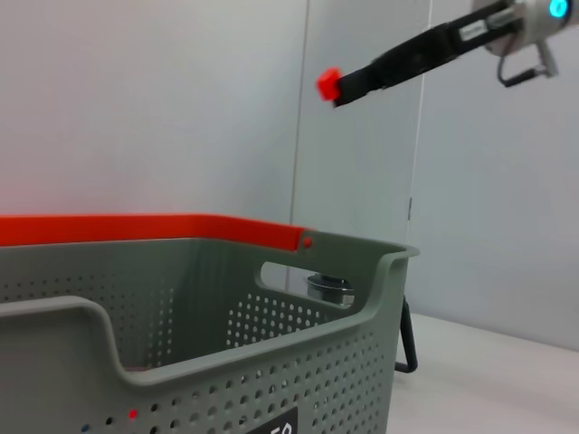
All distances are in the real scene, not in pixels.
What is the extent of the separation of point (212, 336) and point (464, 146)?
592 mm

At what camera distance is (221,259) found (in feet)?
1.800

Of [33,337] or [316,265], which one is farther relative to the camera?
[316,265]

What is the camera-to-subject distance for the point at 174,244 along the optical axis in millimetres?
535

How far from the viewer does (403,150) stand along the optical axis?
0.932 meters

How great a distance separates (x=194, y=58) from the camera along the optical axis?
1.801 feet

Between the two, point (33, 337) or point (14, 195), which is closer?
point (33, 337)

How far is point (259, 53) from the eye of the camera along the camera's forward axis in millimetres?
618

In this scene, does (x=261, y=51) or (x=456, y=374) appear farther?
(x=456, y=374)

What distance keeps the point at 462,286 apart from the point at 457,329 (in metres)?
0.082

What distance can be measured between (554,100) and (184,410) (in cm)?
80.3

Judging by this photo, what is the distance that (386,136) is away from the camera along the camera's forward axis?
0.877m

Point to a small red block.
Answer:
[327, 83]

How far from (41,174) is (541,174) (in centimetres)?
72.9

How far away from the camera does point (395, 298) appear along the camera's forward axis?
1.266 feet

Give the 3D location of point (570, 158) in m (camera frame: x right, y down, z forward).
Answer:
(0.432, -0.094, 0.840)

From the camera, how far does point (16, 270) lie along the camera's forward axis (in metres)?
0.429

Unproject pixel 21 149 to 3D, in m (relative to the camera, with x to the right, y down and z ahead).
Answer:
(-0.204, -0.055, 0.432)
